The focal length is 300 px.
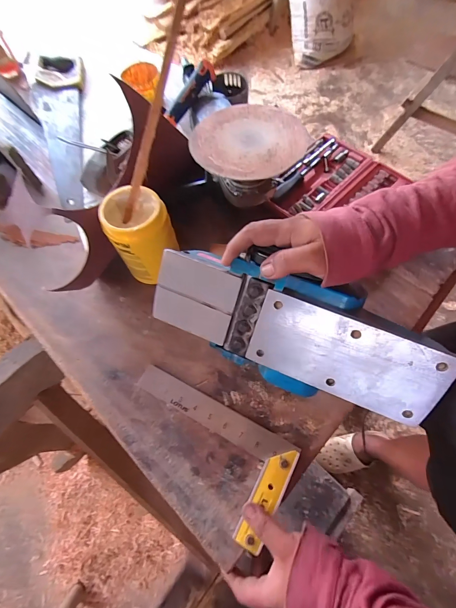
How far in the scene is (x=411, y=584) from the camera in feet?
3.055

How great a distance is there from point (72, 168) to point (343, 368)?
0.690 m

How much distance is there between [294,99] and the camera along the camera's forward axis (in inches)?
75.69

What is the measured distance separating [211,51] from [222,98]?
6.379 feet

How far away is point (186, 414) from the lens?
433 mm

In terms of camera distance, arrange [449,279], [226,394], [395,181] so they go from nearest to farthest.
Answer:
[226,394]
[449,279]
[395,181]

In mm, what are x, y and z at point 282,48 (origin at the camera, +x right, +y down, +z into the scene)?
(392, -1840, 2127)

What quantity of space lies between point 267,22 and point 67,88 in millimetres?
2120

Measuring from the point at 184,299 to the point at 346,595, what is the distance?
35.0 centimetres

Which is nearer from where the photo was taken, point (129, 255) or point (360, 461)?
point (129, 255)

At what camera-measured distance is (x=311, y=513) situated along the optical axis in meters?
0.882

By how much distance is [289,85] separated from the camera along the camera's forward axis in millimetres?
1961

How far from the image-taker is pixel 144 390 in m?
0.452

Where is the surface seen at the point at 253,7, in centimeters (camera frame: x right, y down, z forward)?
(18.0, -209.5, 208.7)

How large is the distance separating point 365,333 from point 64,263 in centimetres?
52.3

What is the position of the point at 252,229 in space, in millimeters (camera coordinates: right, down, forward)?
(27, -81, 318)

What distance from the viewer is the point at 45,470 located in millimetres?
1077

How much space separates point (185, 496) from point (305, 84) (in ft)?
7.746

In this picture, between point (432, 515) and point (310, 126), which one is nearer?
point (432, 515)

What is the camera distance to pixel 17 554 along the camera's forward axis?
1011mm

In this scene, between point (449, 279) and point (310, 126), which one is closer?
point (449, 279)

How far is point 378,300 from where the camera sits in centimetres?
49.2

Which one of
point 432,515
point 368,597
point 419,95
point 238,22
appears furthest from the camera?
point 238,22
